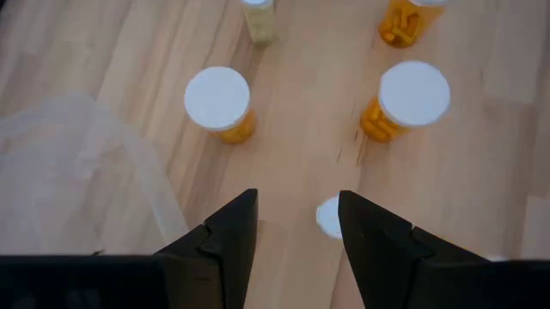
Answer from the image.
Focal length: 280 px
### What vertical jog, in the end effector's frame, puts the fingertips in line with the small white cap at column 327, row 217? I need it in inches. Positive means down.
1.7

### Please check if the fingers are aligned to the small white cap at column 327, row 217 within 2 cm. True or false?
False

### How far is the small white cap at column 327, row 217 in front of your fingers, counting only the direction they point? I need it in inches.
2.3

